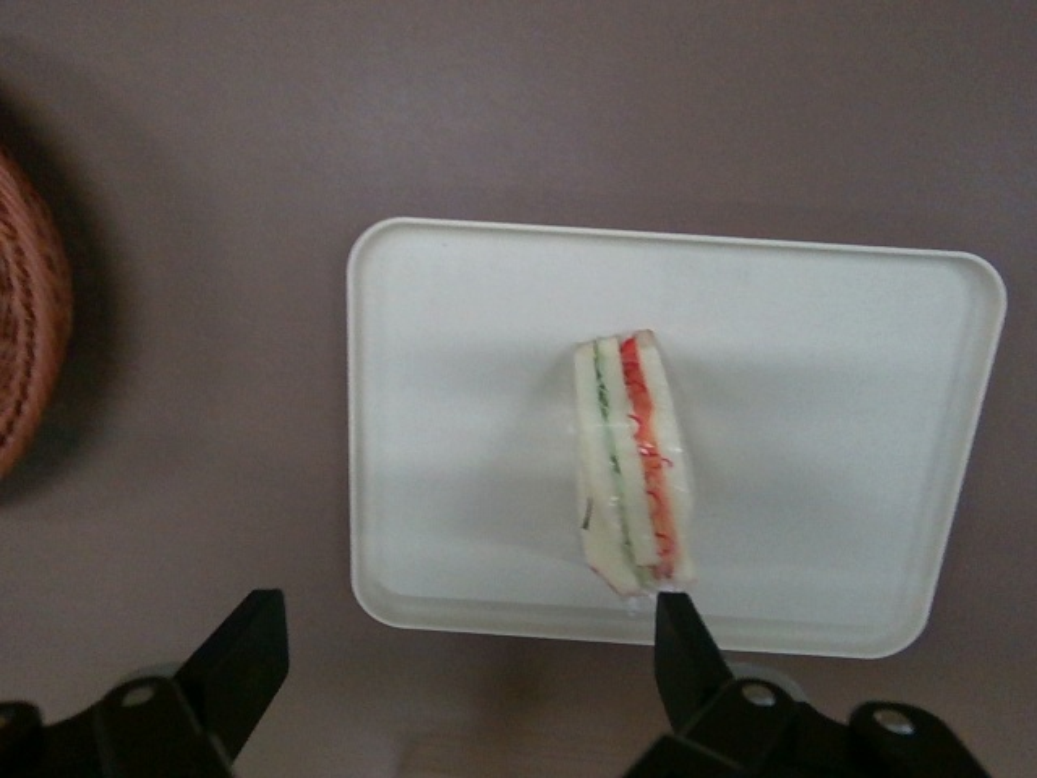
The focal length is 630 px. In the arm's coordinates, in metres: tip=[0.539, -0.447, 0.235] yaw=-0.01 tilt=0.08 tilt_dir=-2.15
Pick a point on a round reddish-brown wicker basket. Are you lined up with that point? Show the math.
Round reddish-brown wicker basket: pixel (34, 266)
Spot straight below the gripper: (516, 397)
Error right in the picture ≈ -0.242 m
Error up in the picture ≈ 0.083 m
Picture right, in the arm's axes = (cos(yaw), sin(yaw)) = (cos(-0.01), sin(-0.01)) = (1.000, -0.010)
Picture up, in the arm's axes = (-sin(yaw), cos(yaw)) = (0.010, 1.000)
Move = error right · picture right + error up · picture up = -0.242 · (1.000, -0.010) + 0.083 · (0.010, 1.000) = (-0.241, 0.085) m
New position = tip + move = (0.539, -0.447) + (-0.241, 0.085) = (0.298, -0.362) m
Length of the move = √((-0.241)² + 0.085²) = 0.256 m
Lined up (within 0.02 m)? 0.256 ≥ 0.02, so no
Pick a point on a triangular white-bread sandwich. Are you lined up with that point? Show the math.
Triangular white-bread sandwich: pixel (635, 478)
Spot straight below the gripper: (516, 397)
Error right in the picture ≈ 0.065 m
Error up in the picture ≈ -0.030 m
Picture right, in the arm's axes = (cos(yaw), sin(yaw)) = (cos(-0.01), sin(-0.01)) = (1.000, -0.010)
Picture up, in the arm's axes = (-sin(yaw), cos(yaw)) = (0.010, 1.000)
Move = error right · picture right + error up · picture up = 0.065 · (1.000, -0.010) + (-0.030) · (0.010, 1.000) = (0.065, -0.031) m
New position = tip + move = (0.539, -0.447) + (0.065, -0.031) = (0.604, -0.478) m
Length of the move = √(0.065² + (-0.031)²) = 0.072 m
Lined up (within 0.02 m)? 0.072 ≥ 0.02, so no
